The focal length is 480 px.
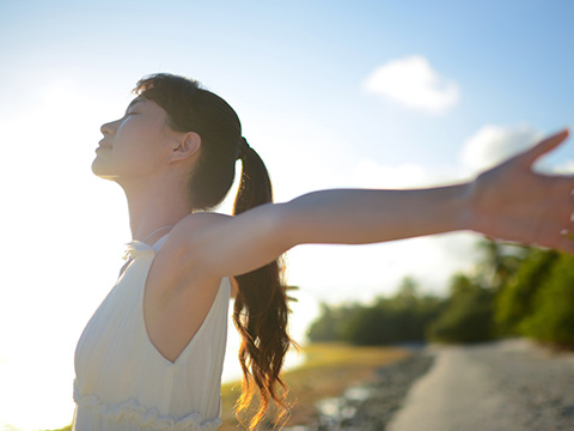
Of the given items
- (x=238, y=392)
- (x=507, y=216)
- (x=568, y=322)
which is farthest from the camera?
(x=568, y=322)

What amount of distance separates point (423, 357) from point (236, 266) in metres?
33.3

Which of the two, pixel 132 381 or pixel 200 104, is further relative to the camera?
pixel 200 104

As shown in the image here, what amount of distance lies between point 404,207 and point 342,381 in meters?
17.7

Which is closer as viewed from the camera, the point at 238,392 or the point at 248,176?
the point at 248,176

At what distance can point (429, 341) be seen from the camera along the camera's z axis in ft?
171

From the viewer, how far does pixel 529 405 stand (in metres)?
8.20

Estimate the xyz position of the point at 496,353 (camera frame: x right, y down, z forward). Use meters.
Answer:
(10.37, 6.83, 23.44)

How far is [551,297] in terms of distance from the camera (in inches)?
702

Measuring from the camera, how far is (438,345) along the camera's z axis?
4762 centimetres

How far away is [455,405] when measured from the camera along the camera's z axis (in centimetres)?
940

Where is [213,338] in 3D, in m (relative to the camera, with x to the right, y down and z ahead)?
(-0.22, 0.37, 1.49)

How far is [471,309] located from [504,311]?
614 inches

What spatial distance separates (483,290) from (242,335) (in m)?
48.2

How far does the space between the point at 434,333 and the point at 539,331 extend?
2999 centimetres

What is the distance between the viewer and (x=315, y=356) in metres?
40.9

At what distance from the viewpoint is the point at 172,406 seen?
1.42m

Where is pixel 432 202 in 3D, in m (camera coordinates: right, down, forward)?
(0.30, -0.03, 0.99)

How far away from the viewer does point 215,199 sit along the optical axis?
186 cm

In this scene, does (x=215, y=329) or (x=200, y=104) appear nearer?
(x=215, y=329)

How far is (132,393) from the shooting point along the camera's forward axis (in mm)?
1399

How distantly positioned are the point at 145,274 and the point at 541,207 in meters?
1.04

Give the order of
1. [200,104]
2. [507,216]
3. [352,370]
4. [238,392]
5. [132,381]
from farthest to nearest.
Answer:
[352,370] > [238,392] > [200,104] > [132,381] > [507,216]
